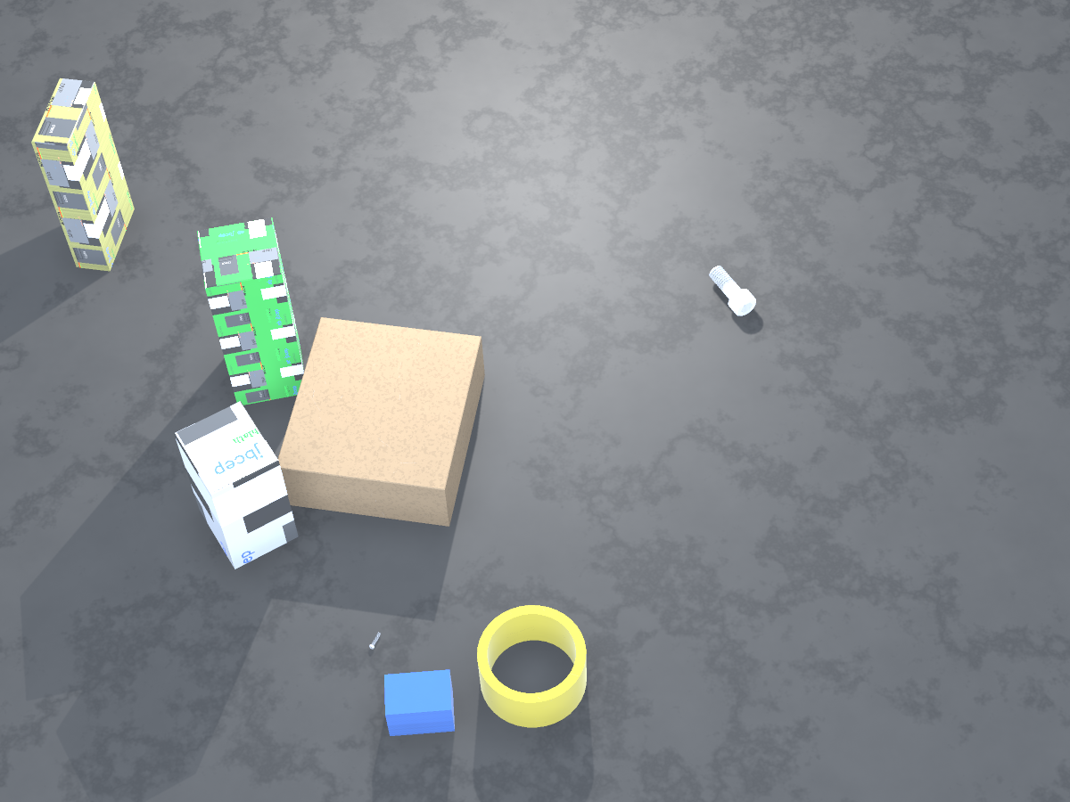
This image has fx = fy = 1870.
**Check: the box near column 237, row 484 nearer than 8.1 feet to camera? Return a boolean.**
true

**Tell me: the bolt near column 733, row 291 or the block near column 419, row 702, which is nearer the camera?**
the block

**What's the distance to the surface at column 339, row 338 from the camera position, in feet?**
around 5.8 feet

